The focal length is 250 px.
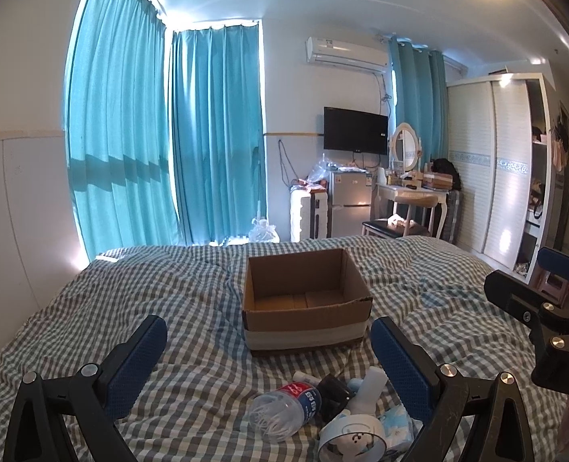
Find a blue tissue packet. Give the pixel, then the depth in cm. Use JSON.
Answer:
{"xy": [396, 424], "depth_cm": 21.4}

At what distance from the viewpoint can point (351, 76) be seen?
220.8cm

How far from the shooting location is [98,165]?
0.980 m

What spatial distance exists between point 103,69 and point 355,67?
92.54 inches

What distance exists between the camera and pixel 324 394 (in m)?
0.278

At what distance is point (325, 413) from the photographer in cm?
26.4

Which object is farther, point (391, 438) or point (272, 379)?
point (272, 379)

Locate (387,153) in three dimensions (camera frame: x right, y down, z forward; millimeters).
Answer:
(1126, -858, 2456)

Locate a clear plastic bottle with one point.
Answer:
(284, 408)

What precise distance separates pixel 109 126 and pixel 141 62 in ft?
2.336

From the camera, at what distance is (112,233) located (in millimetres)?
1106

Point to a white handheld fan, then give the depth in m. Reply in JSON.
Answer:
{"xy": [352, 434], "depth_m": 0.200}

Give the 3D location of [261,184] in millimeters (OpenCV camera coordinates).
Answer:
(-229, -476, 2501)

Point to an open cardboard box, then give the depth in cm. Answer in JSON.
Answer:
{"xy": [306, 298], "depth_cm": 55.9}

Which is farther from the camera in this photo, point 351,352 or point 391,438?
point 351,352

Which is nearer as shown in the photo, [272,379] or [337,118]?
[272,379]

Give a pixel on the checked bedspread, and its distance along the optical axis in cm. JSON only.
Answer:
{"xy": [157, 294], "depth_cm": 47.9}

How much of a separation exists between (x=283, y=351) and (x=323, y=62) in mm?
2652

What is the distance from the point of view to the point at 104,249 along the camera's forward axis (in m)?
1.055

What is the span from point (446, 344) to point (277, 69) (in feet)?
8.452

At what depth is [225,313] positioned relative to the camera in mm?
506

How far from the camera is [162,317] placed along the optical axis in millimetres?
403
